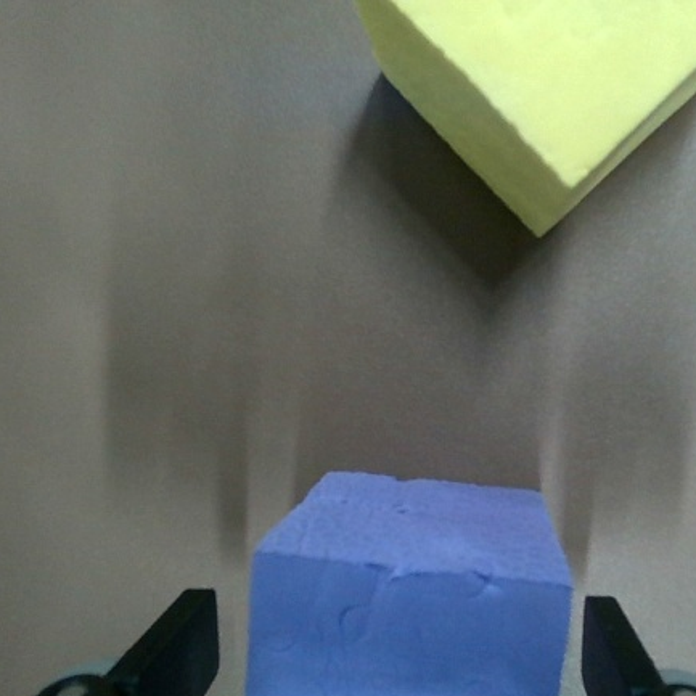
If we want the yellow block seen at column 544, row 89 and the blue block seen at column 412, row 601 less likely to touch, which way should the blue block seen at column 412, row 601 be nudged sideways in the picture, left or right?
left
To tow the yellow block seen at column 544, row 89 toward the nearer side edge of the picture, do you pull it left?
no
